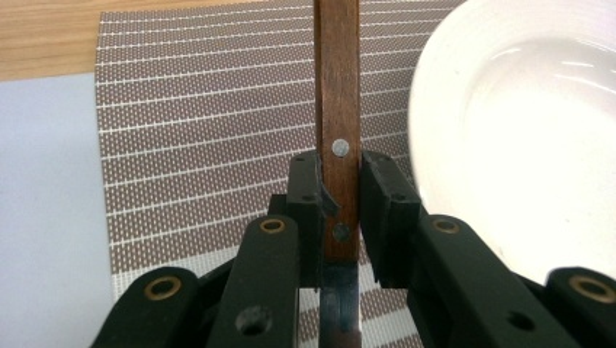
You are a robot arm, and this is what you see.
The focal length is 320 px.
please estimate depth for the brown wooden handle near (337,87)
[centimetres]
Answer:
~9.4 cm
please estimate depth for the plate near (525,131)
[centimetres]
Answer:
~17.3 cm
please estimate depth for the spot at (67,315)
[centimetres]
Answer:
~12.1 cm
